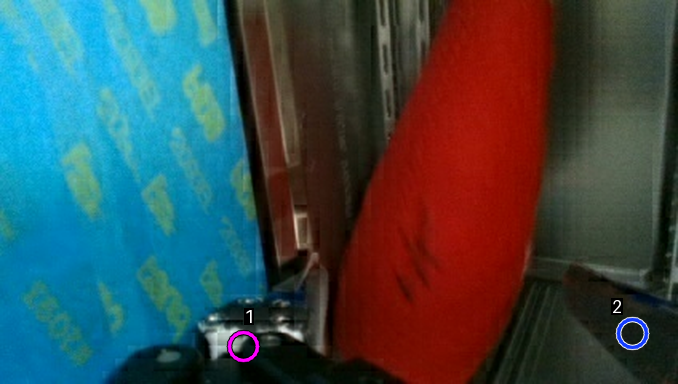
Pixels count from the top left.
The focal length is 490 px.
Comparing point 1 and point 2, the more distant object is point 2.
